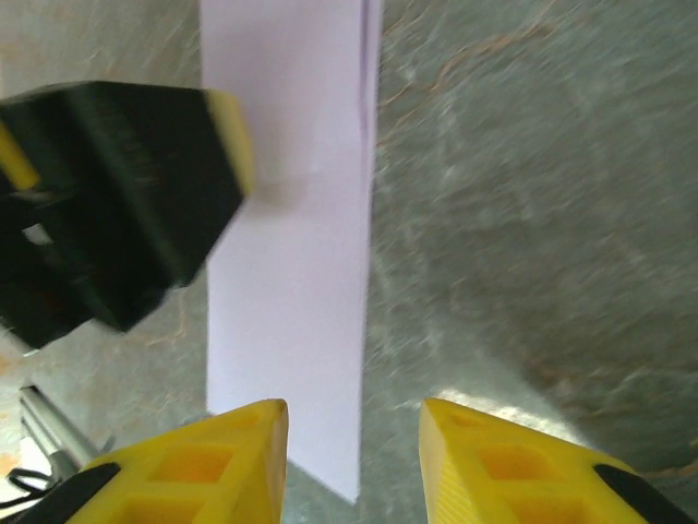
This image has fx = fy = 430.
TCP approach distance the paper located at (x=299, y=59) - 10.0 centimeters
finger alignment to the paper - 2.0 centimeters left, 7.0 centimeters up
